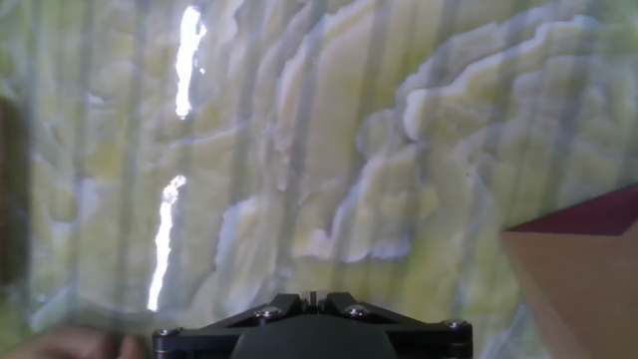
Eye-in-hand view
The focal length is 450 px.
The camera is 292 mm above the table.
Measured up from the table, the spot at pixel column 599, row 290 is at 97 mm.
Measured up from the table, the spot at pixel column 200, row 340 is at 194 mm.
